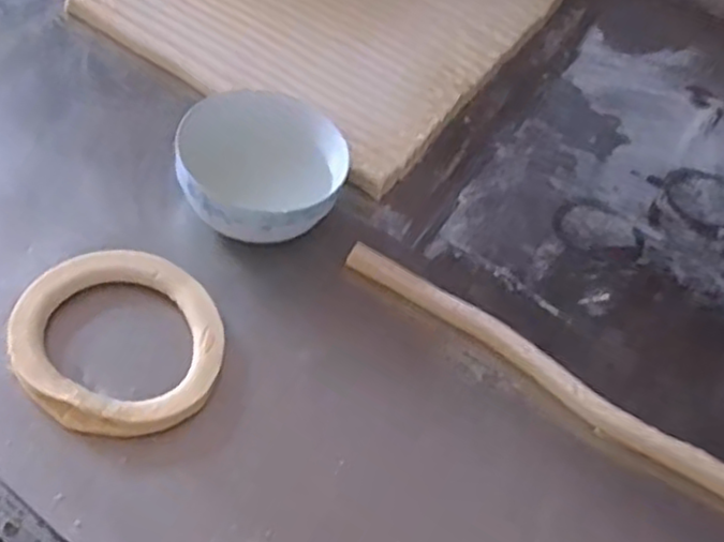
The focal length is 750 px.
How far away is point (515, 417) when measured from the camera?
0.607m

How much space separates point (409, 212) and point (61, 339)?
346mm

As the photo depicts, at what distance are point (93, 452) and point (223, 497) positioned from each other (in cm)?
9.8

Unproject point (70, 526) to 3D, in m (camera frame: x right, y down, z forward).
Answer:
(-0.193, 0.170, 0.471)

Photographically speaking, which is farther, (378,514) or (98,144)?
(98,144)

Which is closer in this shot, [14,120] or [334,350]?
[334,350]

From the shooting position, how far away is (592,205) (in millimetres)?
796

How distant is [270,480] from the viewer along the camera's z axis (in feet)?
1.719

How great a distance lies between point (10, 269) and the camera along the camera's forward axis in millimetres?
594

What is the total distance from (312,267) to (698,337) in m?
0.342

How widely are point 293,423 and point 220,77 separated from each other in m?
0.405

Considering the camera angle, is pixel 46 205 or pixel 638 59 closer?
pixel 46 205

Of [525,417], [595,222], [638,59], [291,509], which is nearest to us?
[291,509]

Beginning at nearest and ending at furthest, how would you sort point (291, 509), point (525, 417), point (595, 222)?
point (291, 509), point (525, 417), point (595, 222)

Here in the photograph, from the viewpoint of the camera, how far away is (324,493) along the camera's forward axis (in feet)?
1.737

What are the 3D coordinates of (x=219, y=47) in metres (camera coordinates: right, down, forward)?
(-0.158, -0.245, 0.816)

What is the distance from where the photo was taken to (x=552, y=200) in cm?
78.6

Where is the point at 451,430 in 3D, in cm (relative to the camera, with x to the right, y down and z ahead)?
(6.5, 12.2, 58.9)

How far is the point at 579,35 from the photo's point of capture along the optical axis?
100.1 centimetres

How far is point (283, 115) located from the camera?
658 mm

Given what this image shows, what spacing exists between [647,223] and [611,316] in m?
0.134

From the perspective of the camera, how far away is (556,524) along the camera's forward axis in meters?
0.560

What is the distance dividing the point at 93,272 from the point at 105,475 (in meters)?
0.166
